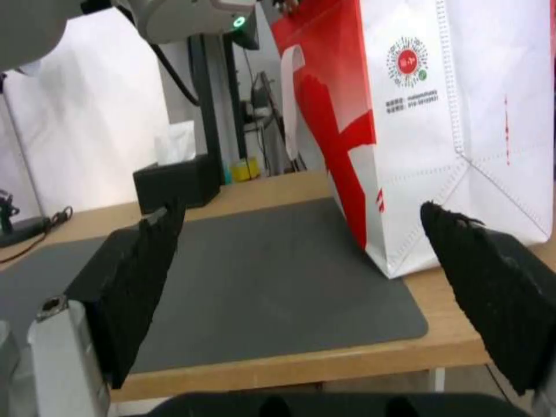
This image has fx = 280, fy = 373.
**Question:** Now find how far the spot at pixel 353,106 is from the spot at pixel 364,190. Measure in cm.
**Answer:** ~8.0cm

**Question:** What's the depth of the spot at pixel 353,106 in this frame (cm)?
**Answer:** ~34.7cm

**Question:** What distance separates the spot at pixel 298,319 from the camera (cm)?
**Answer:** ~34.1cm

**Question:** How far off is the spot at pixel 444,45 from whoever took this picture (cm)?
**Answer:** ~31.4cm

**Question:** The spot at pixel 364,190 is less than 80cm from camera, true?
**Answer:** yes

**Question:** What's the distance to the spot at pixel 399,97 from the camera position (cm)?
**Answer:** ~32.4cm

